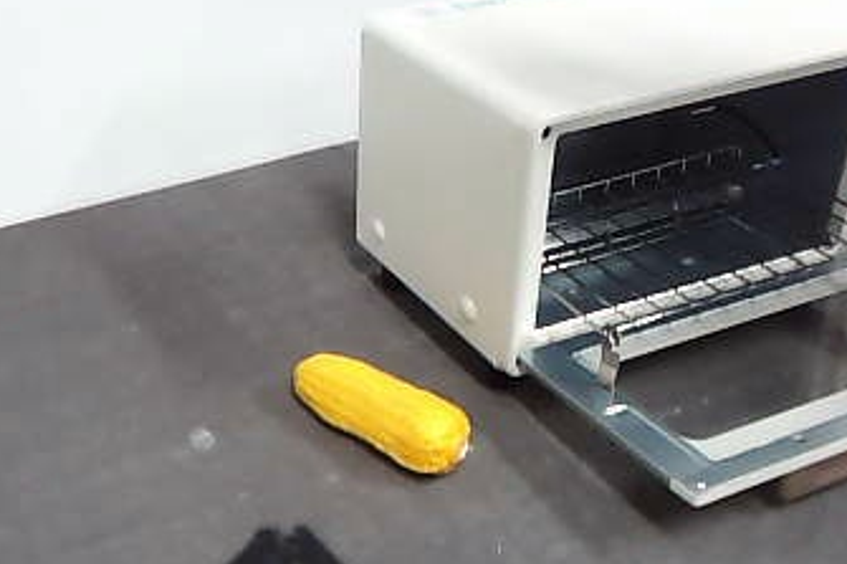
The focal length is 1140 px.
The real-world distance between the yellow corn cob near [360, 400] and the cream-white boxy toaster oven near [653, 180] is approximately 0.347 m.
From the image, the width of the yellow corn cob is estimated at 0.043 m.
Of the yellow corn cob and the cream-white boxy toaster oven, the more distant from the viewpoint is the cream-white boxy toaster oven.
